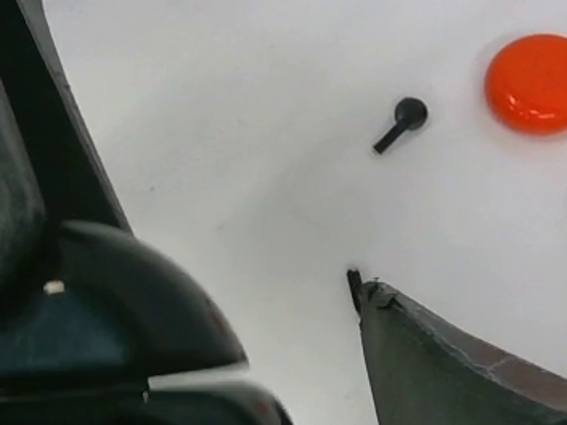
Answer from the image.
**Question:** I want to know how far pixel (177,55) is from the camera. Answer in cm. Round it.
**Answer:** 34

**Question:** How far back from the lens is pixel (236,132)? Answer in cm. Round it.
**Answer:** 32

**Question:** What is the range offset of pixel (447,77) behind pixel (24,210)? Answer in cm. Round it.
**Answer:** 26

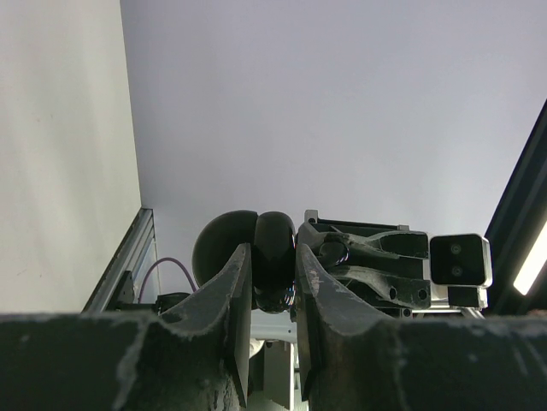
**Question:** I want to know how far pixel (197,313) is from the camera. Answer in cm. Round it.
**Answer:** 8

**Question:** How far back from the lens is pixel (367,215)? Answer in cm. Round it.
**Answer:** 85

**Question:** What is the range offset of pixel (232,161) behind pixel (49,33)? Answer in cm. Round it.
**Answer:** 41

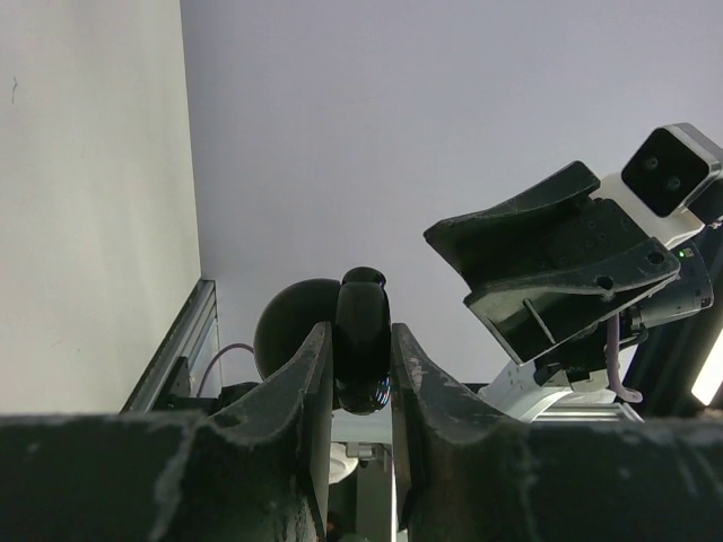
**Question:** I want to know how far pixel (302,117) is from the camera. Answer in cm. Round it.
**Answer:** 70

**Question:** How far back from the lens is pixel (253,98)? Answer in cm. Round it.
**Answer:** 68

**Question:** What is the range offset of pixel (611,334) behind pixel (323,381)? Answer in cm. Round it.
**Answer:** 23

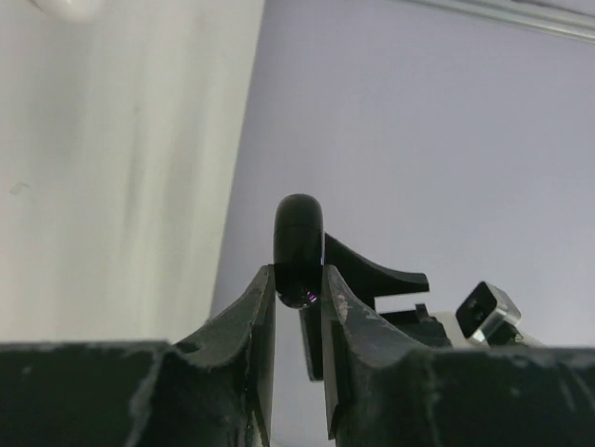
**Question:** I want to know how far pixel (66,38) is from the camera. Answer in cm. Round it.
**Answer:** 20

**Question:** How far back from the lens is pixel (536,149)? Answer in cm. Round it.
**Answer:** 71

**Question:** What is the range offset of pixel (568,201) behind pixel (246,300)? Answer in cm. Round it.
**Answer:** 61

